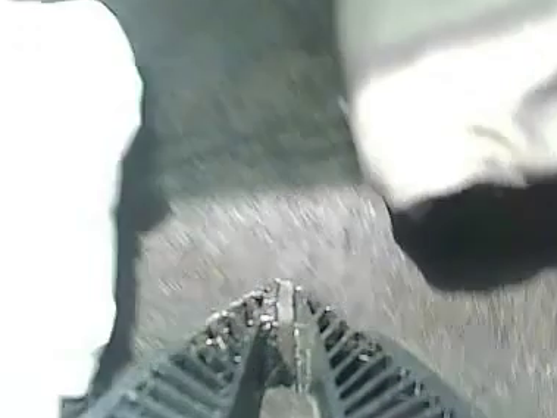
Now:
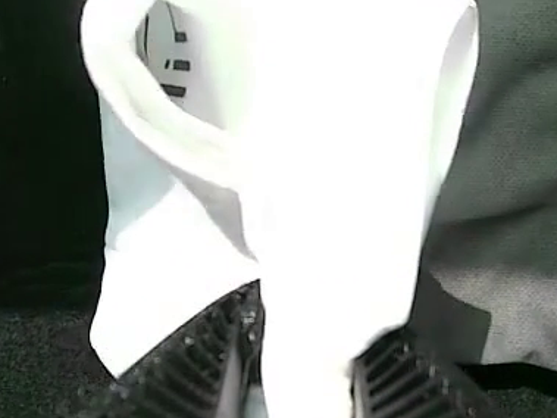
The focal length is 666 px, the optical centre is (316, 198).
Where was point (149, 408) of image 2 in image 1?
on the gripper
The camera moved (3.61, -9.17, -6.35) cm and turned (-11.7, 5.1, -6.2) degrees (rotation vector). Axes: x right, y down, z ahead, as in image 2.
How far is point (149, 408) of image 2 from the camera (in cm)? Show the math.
Same point in image 1: it moves with the camera, so can't triangulate
Depth: about 9.6 cm
